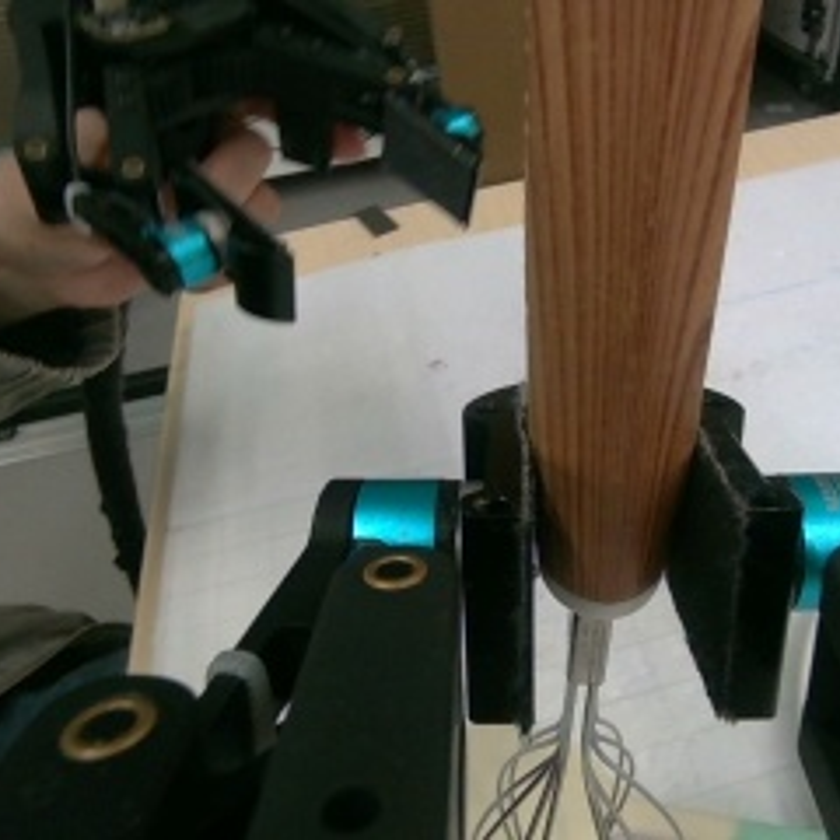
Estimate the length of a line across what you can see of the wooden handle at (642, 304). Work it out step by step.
Physical span: about 1.9 cm
Edges: (529, 302), (711, 306)
Span in the image = sqrt((711 - 529)^2 + (306 - 302)^2) = 182 px
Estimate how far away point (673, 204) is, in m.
0.07
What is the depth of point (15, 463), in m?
1.40
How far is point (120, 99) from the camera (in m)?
0.21
